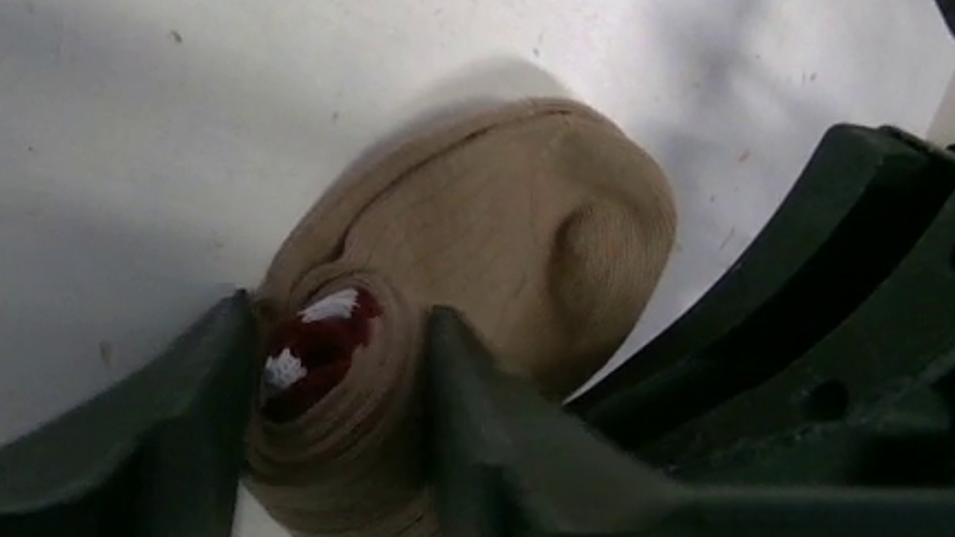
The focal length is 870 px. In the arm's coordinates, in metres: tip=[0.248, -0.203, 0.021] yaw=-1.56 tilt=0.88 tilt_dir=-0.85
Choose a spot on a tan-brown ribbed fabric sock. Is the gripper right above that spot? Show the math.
Tan-brown ribbed fabric sock: at (522, 217)
Spot straight below the gripper: (340, 320)
Gap right in the picture ≈ 0.044 m
Gap up in the picture ≈ 0.010 m
Picture right, in the arm's axes = (cos(yaw), sin(yaw)) = (cos(-1.56), sin(-1.56)) = (0.011, -1.000)
Picture up, in the arm's axes = (-sin(yaw), cos(yaw)) = (1.000, 0.011)
Move = gap right × picture right + gap up × picture up = 0.044 × (0.011, -1.000) + 0.010 × (1.000, 0.011) = (0.010, -0.044) m
Goal = tip + move = (0.248, -0.203) + (0.010, -0.044) = (0.258, -0.247) m
Distance to move = √(0.010² + (-0.044)²) = 0.045 m
Lined up (within 0.02 m)? 0.045 ≥ 0.02, so no
